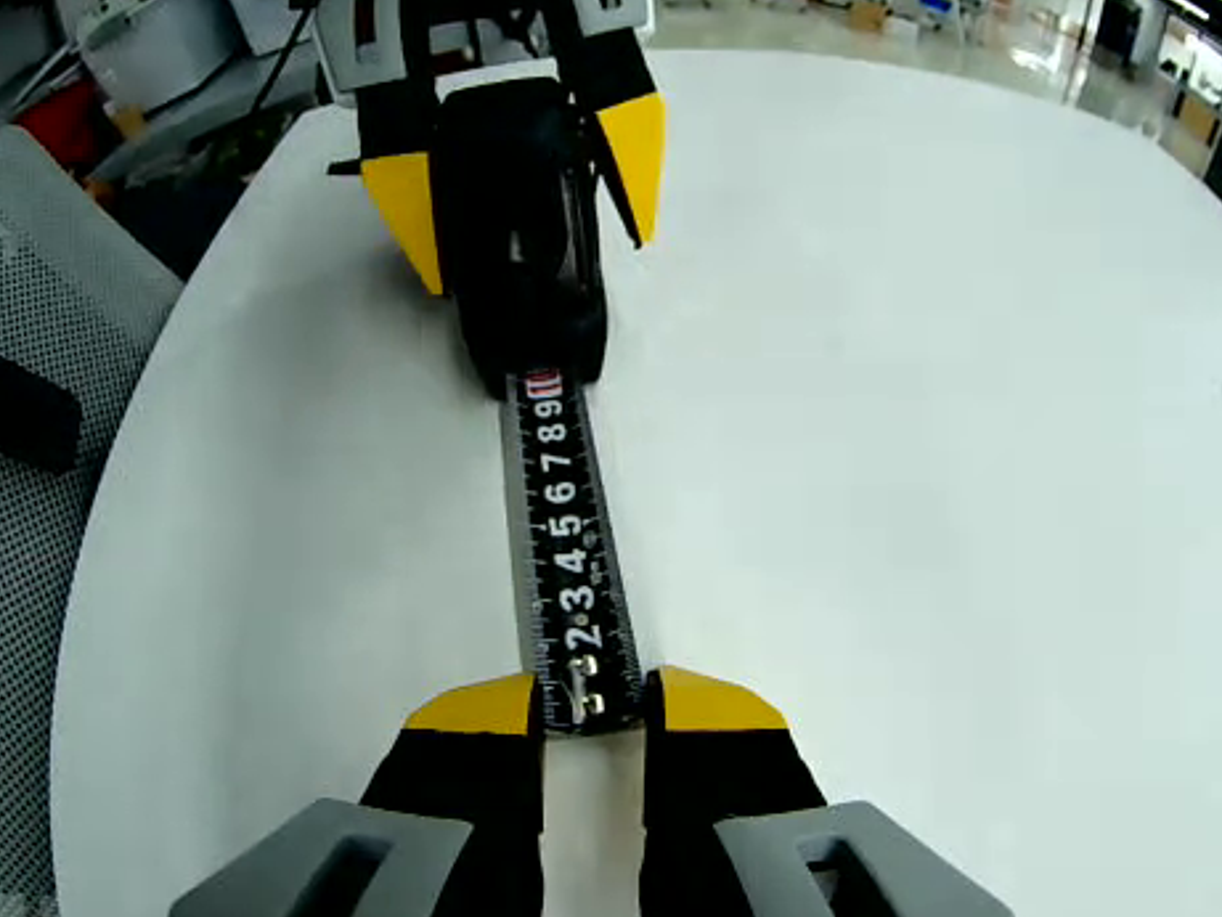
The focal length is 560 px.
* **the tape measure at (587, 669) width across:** 2.5 centimeters
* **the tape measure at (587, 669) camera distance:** 11.6 centimeters
